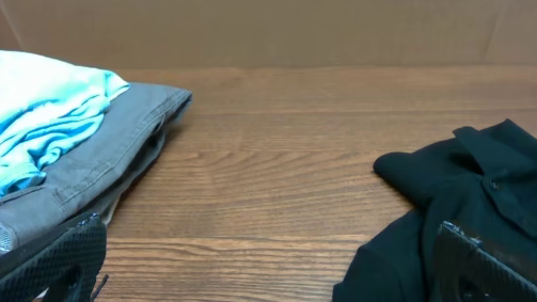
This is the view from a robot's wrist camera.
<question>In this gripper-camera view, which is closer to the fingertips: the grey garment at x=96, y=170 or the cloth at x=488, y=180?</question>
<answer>grey garment</answer>
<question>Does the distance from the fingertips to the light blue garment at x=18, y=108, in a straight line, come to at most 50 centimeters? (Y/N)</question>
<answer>Y</answer>
